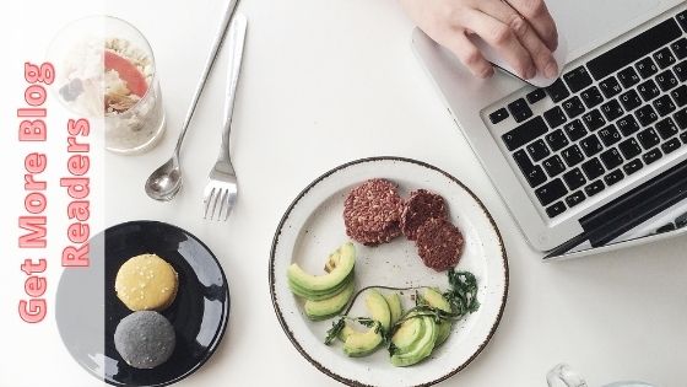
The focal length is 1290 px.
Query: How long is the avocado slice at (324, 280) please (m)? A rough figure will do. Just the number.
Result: 0.06
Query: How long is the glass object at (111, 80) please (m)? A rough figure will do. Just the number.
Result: 0.13
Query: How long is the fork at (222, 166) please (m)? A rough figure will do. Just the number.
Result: 0.19
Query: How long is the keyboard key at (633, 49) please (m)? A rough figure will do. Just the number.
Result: 0.09
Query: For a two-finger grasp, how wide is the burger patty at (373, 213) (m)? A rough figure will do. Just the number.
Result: 0.06
